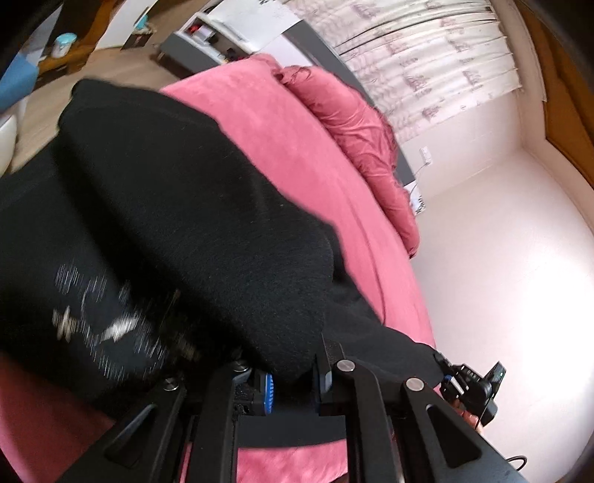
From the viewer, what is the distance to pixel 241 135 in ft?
1.045

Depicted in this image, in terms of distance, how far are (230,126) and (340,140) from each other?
92.9 centimetres

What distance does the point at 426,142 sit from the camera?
1.799 metres

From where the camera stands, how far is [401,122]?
5.436 feet

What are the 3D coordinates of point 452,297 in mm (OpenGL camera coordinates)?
(1506, -364, -1743)

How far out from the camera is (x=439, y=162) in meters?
1.964

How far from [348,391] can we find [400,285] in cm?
82.0

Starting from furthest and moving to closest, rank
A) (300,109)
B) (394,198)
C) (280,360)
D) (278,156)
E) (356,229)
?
(394,198), (300,109), (356,229), (278,156), (280,360)

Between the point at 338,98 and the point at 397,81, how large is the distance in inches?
41.12

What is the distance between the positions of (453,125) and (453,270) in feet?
4.854

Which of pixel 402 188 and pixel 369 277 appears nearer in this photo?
pixel 369 277

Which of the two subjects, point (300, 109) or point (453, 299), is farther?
point (453, 299)

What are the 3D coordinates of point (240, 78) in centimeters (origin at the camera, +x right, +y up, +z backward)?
(-13.6, 47.9, -45.9)

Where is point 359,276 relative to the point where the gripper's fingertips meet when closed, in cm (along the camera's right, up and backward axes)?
(13.0, 0.1, -29.6)

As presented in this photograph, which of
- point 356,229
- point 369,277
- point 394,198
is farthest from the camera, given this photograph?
point 394,198

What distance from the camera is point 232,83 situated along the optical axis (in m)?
0.401

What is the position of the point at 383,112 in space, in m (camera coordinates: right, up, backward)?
(0.812, 1.291, -1.601)

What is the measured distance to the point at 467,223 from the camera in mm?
1916

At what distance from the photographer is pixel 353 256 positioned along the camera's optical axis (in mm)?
445

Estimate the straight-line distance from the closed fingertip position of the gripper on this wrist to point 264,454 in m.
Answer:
0.120

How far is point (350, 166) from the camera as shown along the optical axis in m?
1.060

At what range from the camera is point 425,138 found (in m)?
1.766

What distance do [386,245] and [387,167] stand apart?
709 mm

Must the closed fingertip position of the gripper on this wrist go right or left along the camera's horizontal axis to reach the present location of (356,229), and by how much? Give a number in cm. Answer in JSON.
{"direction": "right", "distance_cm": 16.5}

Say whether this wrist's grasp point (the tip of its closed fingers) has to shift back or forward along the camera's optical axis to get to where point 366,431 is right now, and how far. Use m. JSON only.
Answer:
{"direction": "back", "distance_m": 0.086}

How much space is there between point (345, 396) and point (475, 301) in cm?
223.9

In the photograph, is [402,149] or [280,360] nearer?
[280,360]
